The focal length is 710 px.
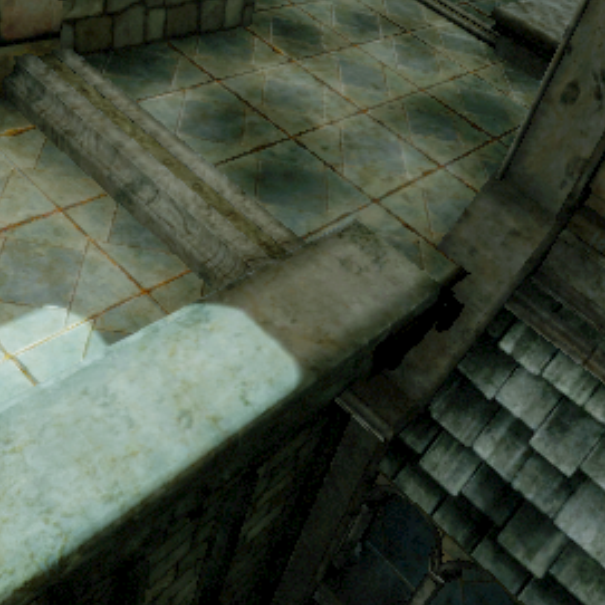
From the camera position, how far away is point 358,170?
6109 mm

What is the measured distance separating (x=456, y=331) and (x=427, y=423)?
1.03 metres

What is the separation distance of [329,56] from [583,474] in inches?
190

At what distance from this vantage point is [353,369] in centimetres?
502

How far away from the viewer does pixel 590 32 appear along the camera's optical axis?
4.46m

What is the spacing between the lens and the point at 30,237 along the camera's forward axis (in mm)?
5158

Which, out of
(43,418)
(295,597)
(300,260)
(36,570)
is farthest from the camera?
(295,597)

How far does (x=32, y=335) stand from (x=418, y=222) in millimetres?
2945

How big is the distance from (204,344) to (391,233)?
214cm

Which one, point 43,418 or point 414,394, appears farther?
point 414,394

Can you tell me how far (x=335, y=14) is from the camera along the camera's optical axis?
8.25 m

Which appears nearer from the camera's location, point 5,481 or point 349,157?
point 5,481

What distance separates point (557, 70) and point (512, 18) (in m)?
3.77

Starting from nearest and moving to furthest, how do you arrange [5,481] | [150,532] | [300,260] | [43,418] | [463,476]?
1. [5,481]
2. [43,418]
3. [150,532]
4. [300,260]
5. [463,476]

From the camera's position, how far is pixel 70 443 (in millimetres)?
3520

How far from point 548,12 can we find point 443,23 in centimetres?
134

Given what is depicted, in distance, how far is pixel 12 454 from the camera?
135 inches

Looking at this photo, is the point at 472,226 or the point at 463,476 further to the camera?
the point at 463,476

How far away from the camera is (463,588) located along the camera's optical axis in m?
9.16

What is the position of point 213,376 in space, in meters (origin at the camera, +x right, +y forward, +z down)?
(-0.44, 3.92, 0.37)

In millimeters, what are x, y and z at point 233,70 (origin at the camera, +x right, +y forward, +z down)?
(-640, 6815, -2252)

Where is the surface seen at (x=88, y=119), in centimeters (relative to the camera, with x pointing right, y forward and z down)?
(-160, 559, -142)

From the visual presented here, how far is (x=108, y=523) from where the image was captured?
331 centimetres
